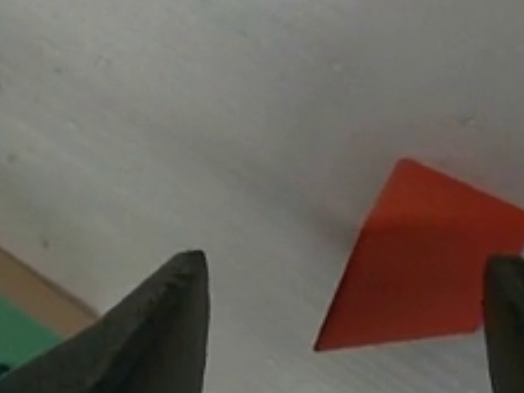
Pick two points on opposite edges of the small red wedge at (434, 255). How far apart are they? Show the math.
Actual size ≈ 3.2 cm
Edge pixels: (396, 342), (466, 184)
Size in the image = √((466 - 396)² + (342 - 184)²) = 173 px
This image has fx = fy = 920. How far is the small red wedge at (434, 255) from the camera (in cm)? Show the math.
Depth = focal length · actual size / size in the image = 920 · 3.2 / 173 = 17.0 cm
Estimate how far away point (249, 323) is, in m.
0.196
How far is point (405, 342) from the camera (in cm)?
17.2
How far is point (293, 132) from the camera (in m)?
0.177
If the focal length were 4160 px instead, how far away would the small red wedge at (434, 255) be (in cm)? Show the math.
Depth = focal length · actual size / size in the image = 4160 · 3.2 / 173 = 76.9 cm
